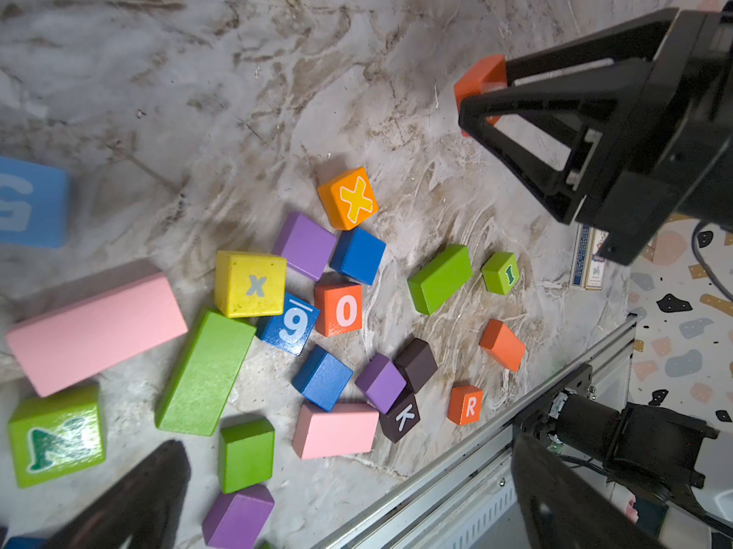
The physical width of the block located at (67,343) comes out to 30 mm.
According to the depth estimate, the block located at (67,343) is 139 mm from the camera.
